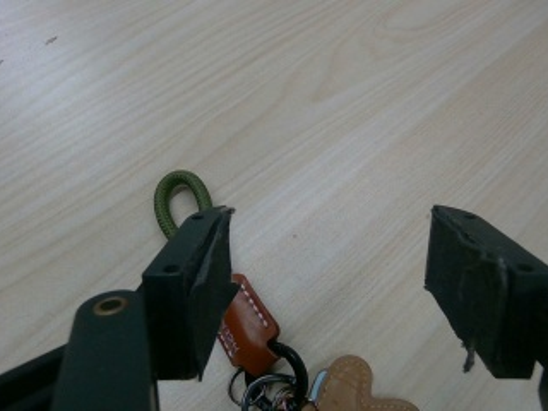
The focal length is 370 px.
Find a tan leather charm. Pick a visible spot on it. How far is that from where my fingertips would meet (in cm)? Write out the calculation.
Where the fingertips would meet: at (331, 230), depth ≈ 11.4 cm
Tan leather charm: at (250, 329), depth ≈ 14.9 cm
Ahead = object depth − fingertip depth = 14.9 − 11.4 = 3.5 cm
Right of the fingertips ≈ -2.9 cm
Down from the fingertips ≈ 4.2 cm
Straight-line distance = √(ahead² + right² + down²) = √(3.5² + (-2.9)² + 4.2²) = 6.2 cm
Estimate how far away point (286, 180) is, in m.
0.198
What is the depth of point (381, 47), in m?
0.250
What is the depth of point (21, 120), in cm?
20.8
